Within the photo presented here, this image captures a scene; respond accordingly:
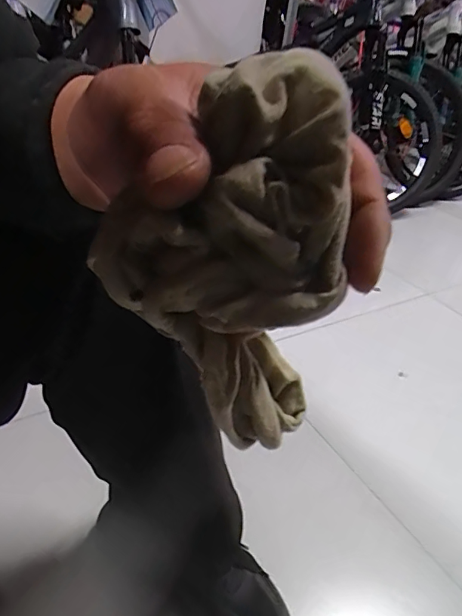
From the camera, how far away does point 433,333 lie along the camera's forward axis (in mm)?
1060

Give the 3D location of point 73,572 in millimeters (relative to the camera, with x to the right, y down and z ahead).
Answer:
(-204, 343, 612)

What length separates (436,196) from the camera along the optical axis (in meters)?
1.700

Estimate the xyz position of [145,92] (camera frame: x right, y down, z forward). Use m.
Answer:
(-0.025, -0.063, 0.138)

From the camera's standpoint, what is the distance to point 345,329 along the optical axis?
1.035 m

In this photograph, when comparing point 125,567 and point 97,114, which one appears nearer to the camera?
point 97,114

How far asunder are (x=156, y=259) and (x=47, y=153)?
0.443 feet

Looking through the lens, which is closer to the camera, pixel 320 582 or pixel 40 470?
pixel 320 582

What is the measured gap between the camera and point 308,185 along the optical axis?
12.6cm

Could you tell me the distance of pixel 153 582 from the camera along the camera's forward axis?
0.565 metres

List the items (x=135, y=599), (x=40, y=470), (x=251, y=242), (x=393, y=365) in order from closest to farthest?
(x=251, y=242), (x=135, y=599), (x=40, y=470), (x=393, y=365)

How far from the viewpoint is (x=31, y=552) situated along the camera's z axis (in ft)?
2.104

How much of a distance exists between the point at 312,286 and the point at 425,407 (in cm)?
88.2

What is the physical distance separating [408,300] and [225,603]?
87.2 centimetres

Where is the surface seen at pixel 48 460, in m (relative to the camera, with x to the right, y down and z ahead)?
(-0.271, 0.226, 0.698)

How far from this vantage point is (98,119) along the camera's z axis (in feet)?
0.487

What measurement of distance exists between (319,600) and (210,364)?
568 mm

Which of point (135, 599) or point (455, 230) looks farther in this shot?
point (455, 230)

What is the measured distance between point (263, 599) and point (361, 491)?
24.8 centimetres

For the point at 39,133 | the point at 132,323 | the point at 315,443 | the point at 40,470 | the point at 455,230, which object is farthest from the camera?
the point at 455,230

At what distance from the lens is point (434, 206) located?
1622 mm

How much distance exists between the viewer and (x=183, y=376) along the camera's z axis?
1.414 ft
